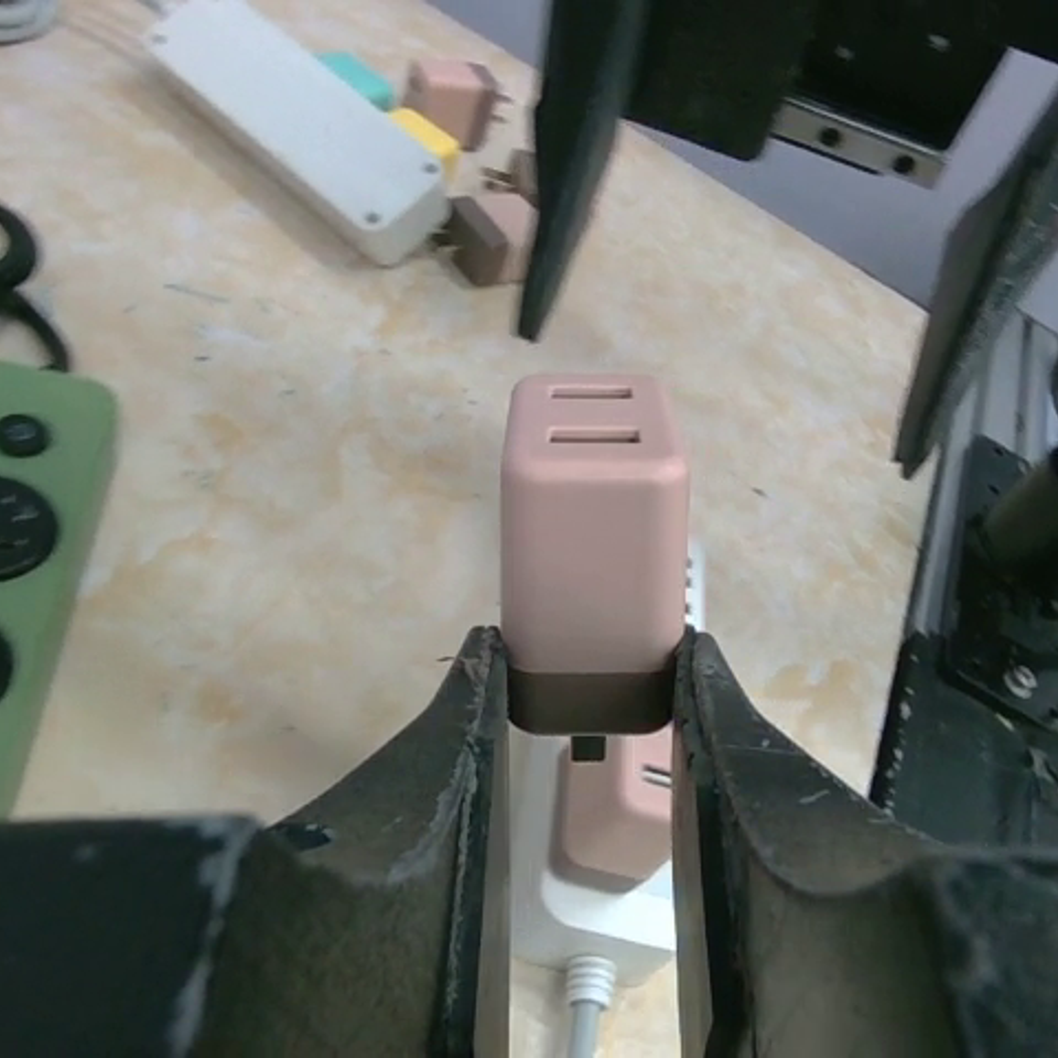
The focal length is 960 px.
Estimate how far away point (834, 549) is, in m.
0.446
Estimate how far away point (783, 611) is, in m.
0.405
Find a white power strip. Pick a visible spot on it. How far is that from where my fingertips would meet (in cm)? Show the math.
Where the fingertips would meet: at (597, 653), depth ≈ 14.9 cm
White power strip: at (287, 109), depth ≈ 43.2 cm
Ahead = object depth − fingertip depth = 43.2 − 14.9 = 28.3 cm
Right of the fingertips ≈ -14.1 cm
Down from the fingertips ≈ -21.1 cm
Total distance = √(ahead² + right² + down²) = √(28.3² + (-14.1)² + (-21.1)²) = 38.0 cm
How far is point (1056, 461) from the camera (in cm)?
43.9
